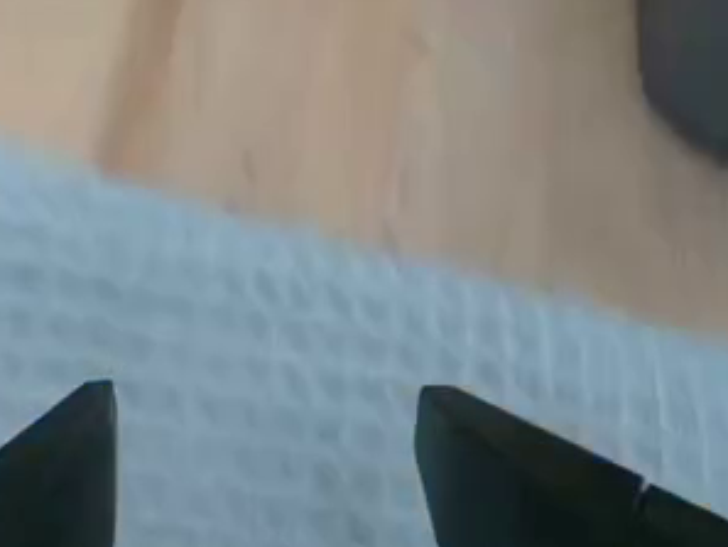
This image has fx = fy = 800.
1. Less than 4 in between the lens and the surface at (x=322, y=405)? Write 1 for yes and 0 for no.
0
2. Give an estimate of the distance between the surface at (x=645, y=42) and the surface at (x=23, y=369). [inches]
6.3
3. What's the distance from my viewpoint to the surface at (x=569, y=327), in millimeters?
176
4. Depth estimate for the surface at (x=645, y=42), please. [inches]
8.1
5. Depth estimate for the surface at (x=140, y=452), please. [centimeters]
14.3
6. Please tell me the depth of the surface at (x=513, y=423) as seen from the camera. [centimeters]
9.7
